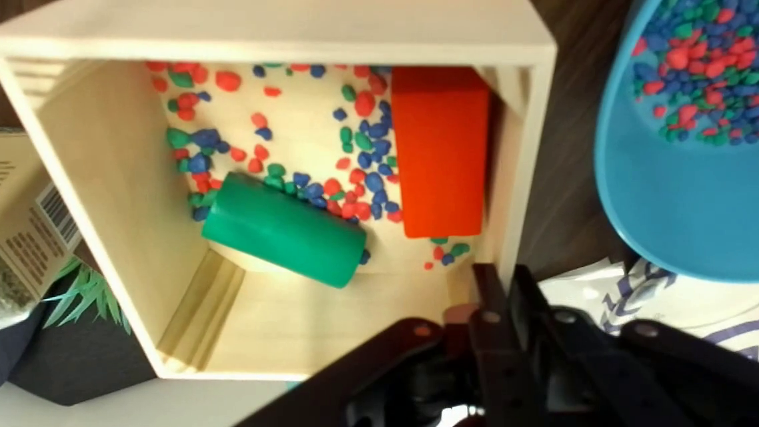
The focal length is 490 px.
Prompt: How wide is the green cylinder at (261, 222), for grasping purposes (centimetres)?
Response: That'd be about 3 centimetres.

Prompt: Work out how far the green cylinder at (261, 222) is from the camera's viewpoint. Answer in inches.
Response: Approximately 8 inches.

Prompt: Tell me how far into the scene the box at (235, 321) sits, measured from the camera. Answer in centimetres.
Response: 21 centimetres.

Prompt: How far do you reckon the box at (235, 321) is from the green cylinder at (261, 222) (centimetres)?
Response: Approximately 5 centimetres.

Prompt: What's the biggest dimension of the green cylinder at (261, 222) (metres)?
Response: It's 0.06 metres long.

